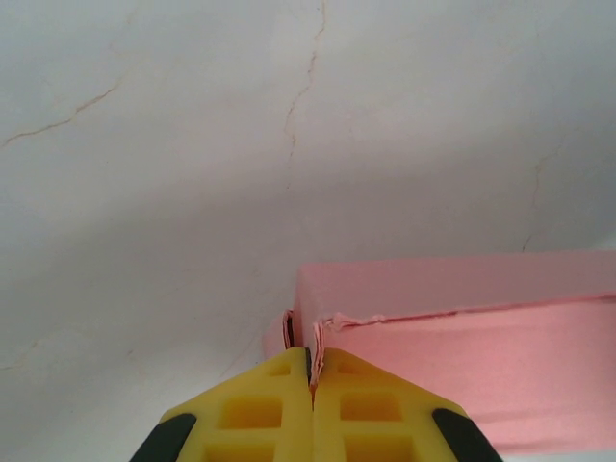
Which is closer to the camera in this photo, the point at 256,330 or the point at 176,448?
the point at 176,448

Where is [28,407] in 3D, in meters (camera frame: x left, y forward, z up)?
(0.124, 0.166, -0.079)

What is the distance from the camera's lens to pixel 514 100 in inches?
10.40

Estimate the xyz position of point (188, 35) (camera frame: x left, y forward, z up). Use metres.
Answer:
(0.076, 0.236, 0.123)

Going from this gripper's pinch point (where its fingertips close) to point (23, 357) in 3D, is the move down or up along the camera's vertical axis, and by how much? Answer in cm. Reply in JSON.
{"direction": "down", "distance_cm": 2.3}

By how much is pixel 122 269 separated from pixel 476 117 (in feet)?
0.778

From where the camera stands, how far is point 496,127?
10.02 inches

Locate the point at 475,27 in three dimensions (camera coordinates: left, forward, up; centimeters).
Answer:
(-12.5, 27.9, 15.1)

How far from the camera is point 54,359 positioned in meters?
0.173

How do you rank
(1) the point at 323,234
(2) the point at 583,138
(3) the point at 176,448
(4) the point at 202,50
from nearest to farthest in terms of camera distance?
(3) the point at 176,448 → (1) the point at 323,234 → (4) the point at 202,50 → (2) the point at 583,138

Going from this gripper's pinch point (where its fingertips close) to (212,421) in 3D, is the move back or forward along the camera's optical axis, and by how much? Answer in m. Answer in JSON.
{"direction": "back", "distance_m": 0.032}

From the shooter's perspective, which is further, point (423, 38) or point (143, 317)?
point (423, 38)

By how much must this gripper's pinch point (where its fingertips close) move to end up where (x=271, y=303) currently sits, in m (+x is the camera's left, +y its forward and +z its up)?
(0.021, 0.103, -0.003)

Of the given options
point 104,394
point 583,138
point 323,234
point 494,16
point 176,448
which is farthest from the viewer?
point 494,16

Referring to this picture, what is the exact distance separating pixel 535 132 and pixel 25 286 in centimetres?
31.8

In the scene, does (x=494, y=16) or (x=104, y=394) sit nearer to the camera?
(x=104, y=394)

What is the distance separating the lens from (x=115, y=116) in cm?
21.2

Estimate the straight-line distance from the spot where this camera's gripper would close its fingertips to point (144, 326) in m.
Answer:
0.122

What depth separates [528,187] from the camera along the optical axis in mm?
245

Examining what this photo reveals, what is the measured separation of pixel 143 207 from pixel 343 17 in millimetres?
185

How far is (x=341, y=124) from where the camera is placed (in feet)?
0.771

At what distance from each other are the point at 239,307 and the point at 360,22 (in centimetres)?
20.9

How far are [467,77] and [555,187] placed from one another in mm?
96

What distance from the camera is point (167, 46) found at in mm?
231

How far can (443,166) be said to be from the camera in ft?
0.783

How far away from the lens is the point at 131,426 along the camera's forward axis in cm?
17.0

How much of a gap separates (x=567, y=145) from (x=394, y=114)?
4.98 inches
